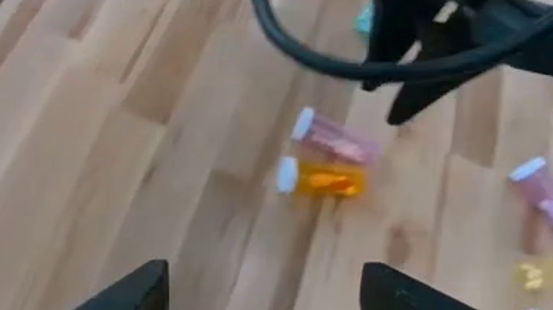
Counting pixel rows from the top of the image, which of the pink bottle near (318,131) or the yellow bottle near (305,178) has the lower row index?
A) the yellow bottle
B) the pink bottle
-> B) the pink bottle
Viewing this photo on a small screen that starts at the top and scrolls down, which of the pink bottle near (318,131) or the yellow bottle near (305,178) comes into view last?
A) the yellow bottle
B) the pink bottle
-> A) the yellow bottle
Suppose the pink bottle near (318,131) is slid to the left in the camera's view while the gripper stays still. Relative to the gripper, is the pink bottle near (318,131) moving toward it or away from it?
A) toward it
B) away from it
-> A) toward it
